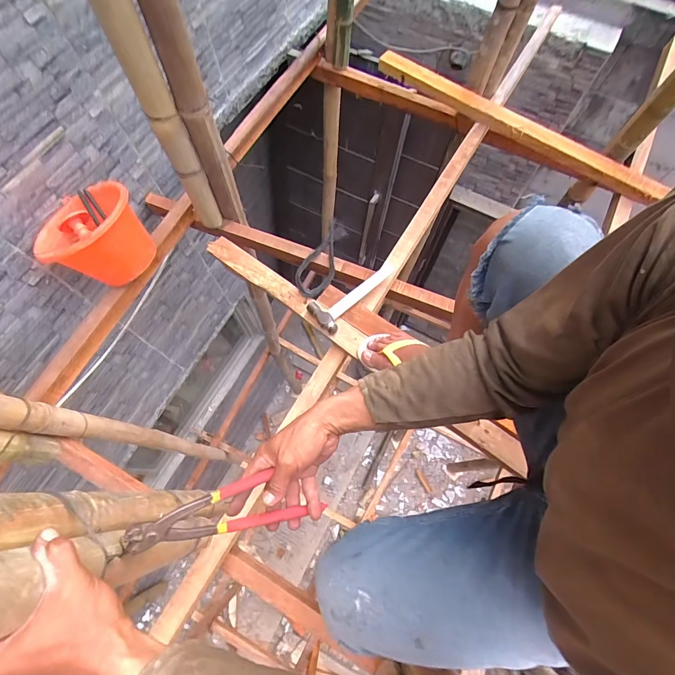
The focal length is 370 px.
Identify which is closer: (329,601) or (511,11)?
(329,601)

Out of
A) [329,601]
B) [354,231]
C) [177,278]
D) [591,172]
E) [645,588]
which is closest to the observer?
[645,588]

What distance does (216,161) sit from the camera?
0.975 m

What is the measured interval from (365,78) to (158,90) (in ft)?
5.256

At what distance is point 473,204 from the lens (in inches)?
90.75

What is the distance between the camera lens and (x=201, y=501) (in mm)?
436

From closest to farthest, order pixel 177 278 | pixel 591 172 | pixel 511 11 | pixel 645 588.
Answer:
1. pixel 645 588
2. pixel 511 11
3. pixel 591 172
4. pixel 177 278

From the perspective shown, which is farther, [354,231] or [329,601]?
[354,231]

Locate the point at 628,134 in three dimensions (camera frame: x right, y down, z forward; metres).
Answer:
(0.815, -0.570, 1.042)

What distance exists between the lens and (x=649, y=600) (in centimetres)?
20.1

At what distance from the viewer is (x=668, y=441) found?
0.663ft

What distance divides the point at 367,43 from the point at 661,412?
2.655 metres

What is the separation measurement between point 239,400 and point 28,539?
7.744ft

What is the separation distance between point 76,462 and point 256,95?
1.479 metres

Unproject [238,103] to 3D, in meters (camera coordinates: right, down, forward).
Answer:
(-0.394, -0.933, 1.484)

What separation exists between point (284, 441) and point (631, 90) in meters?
2.154

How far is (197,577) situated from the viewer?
2.467ft

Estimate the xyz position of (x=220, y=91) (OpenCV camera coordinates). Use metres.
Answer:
(-0.422, -0.885, 1.338)

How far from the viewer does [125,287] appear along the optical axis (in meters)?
1.015

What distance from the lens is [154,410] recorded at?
6.131 ft

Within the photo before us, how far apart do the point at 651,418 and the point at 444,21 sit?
2.013 meters

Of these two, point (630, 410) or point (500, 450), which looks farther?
point (500, 450)

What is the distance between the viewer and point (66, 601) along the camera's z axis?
11.70 inches
